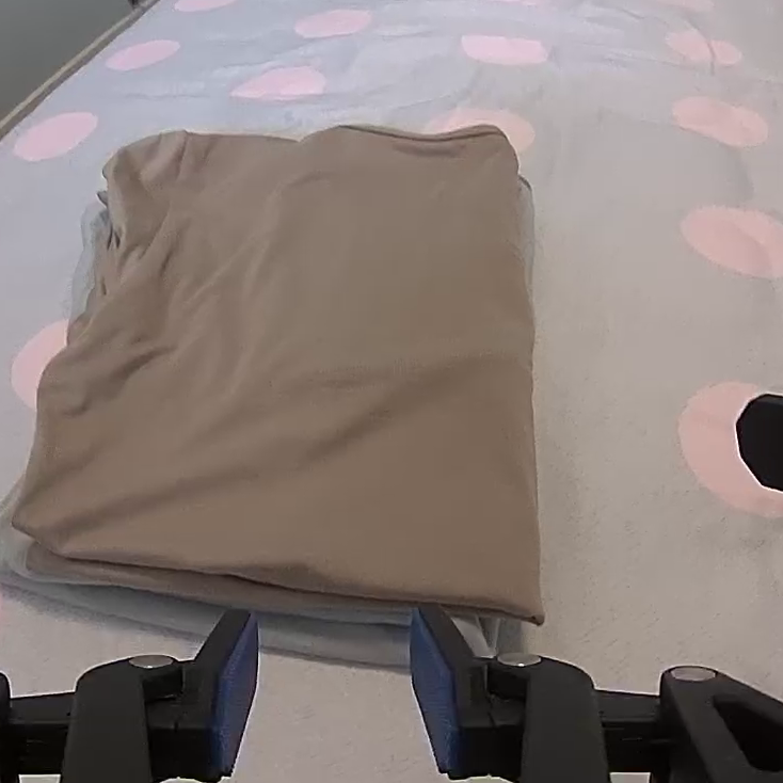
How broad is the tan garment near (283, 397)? 19.2 cm.
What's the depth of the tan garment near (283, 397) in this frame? 30.6 cm.
